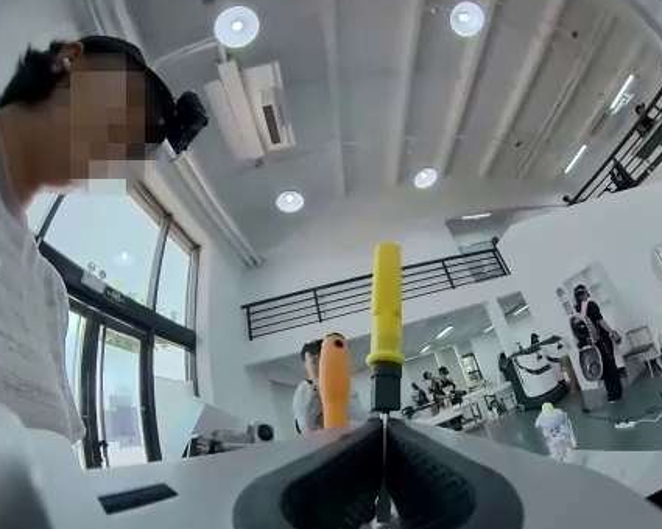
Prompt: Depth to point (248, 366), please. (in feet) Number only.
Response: 14.5

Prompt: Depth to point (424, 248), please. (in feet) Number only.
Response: 17.8

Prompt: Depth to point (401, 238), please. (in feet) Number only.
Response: 18.3

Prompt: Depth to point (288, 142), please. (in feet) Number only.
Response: 12.7

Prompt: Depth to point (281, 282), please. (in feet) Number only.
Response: 17.5

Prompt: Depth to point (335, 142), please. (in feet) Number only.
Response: 16.3

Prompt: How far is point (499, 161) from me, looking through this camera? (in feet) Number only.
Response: 18.5

